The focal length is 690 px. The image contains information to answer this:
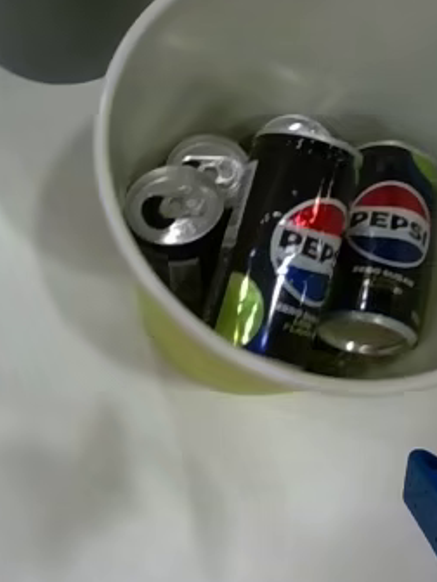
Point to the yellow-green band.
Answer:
(243, 307)

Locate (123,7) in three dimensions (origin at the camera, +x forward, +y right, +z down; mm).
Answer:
(468, -66, -198)

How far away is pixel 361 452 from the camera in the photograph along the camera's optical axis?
484 millimetres

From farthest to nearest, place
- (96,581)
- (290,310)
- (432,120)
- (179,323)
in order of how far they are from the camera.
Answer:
(96,581) > (432,120) > (290,310) > (179,323)

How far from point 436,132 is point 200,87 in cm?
13.1

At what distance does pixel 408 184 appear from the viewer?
36.5cm

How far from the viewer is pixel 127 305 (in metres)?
0.492

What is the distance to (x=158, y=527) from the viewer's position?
17.79 inches

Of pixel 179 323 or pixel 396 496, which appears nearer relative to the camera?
pixel 179 323

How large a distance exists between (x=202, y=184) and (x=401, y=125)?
0.125 metres

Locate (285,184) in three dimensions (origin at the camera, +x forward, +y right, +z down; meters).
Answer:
(0.305, 0.029, -0.047)

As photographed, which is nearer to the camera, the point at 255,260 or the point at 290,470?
the point at 255,260

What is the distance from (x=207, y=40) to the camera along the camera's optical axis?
349 mm

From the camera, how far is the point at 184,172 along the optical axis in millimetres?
365

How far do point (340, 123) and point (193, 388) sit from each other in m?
0.202

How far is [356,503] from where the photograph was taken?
475 mm

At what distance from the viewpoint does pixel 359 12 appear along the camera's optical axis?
0.350 meters

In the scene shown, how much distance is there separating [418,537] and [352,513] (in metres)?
0.047
